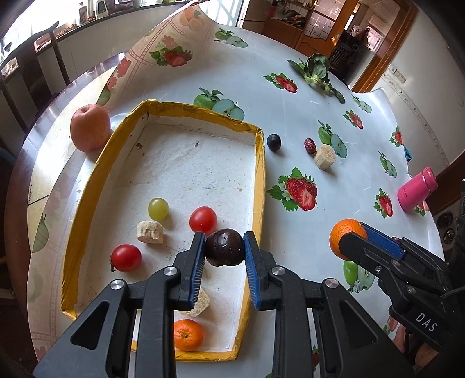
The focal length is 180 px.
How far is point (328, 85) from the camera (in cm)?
40.4
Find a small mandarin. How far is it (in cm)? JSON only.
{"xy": [188, 334], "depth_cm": 12.5}
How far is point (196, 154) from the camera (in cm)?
24.9
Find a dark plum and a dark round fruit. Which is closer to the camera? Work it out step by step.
Dark plum: pixel (225, 247), depth ~ 10.7 cm
Dark round fruit: pixel (273, 142), depth ~ 27.0 cm
Comparison: 10.7 < 27.0
Closer to the camera: dark plum
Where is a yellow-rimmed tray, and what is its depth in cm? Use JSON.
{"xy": [260, 162], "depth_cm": 22.5}
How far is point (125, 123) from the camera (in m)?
0.196
